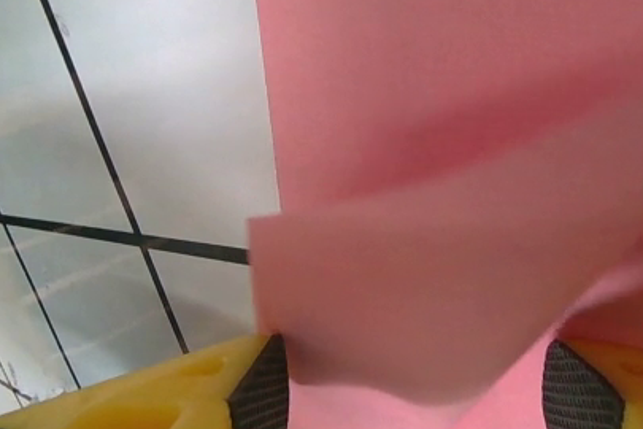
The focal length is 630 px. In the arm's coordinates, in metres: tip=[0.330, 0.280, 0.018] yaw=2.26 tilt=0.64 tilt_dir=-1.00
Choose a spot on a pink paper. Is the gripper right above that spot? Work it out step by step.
Pink paper: pixel (591, 10)
Going straight down, the gripper lands at: (460, 329)
Offset right in the image ≈ 0.018 m
Offset up in the image ≈ 0.053 m
Image right, in the arm's axes = (cos(yaw), sin(yaw)) = (cos(2.26), sin(2.26)) = (-0.636, 0.772)
Image up, in the arm's axes = (-sin(yaw), cos(yaw)) = (-0.772, -0.636)
Move = offset right · image right + offset up · image up = 0.018 · (-0.636, 0.772) + 0.053 · (-0.772, -0.636) = (-0.052, -0.020) m
New position = tip + move = (0.330, 0.280) + (-0.052, -0.020) = (0.278, 0.260) m
Length of the move = √((-0.052)² + (-0.020)²) = 0.056 m
Lined up (within 0.02 m)? 0.056 ≥ 0.02, so no
